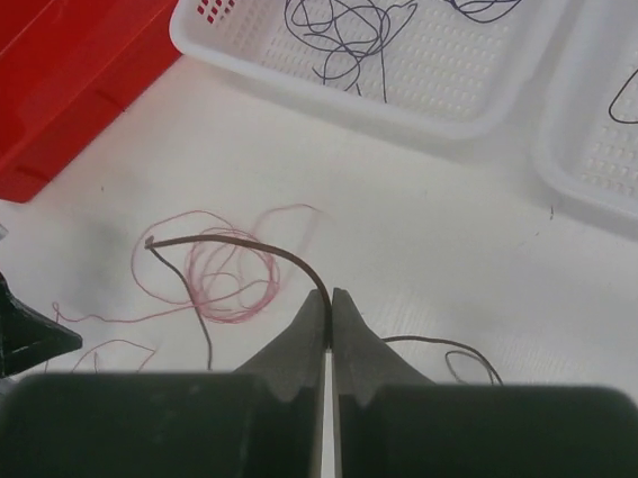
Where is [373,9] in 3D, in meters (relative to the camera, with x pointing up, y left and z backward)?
(0.266, -0.063, -0.508)

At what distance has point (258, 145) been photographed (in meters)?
0.53

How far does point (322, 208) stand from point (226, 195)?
122 millimetres

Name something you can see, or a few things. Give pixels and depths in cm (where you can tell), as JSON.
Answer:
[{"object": "red coil", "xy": [228, 273], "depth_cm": 50.3}, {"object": "dark cable", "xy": [262, 246]}]

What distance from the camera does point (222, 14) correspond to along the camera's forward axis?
1.604ft

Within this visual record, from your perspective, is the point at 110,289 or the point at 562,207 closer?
the point at 562,207

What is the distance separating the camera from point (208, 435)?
3.1 cm

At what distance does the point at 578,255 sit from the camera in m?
0.40

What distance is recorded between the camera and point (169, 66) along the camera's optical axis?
0.59 meters

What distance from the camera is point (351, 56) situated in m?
0.50

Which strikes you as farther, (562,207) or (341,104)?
(562,207)

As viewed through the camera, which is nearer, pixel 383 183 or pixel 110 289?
pixel 383 183

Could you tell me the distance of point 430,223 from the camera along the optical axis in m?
0.45

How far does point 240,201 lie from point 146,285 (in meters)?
0.15

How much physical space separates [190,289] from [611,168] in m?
0.46

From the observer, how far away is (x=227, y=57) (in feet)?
1.40

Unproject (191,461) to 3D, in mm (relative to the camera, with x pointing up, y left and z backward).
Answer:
(-15, 9, -30)

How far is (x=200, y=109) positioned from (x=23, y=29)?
365 mm
